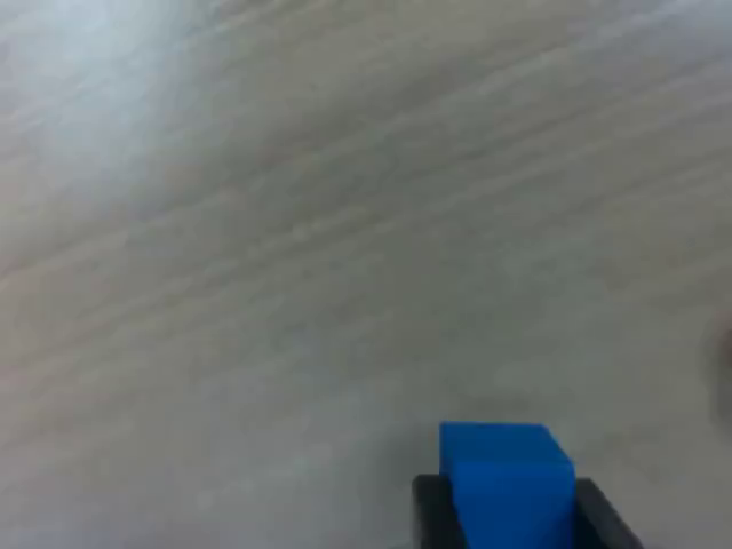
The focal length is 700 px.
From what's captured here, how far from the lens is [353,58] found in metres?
0.175

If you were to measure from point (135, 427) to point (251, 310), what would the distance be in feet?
0.154

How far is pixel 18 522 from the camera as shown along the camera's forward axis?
201mm

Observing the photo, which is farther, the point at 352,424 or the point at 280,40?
the point at 352,424

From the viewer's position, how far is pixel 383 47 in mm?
174

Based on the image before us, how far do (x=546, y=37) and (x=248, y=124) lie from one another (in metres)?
0.077

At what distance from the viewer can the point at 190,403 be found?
0.636 feet

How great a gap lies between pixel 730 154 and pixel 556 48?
0.172ft

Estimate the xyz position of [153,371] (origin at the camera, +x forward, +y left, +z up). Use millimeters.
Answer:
(192, 58, -26)

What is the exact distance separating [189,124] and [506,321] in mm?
98

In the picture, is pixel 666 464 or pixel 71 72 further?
pixel 666 464

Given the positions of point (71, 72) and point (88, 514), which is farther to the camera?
point (88, 514)

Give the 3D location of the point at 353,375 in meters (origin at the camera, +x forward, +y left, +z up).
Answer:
(0.192, 0.003, -0.027)

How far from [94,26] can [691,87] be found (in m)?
0.148

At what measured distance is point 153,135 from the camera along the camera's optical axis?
0.178 m

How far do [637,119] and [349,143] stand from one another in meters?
0.073

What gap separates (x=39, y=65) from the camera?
0.573 ft

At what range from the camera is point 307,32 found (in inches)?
6.82

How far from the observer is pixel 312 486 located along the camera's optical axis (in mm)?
199

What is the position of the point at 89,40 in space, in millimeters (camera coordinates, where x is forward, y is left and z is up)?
(174, 68, 58)

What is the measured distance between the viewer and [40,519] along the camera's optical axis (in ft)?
0.660
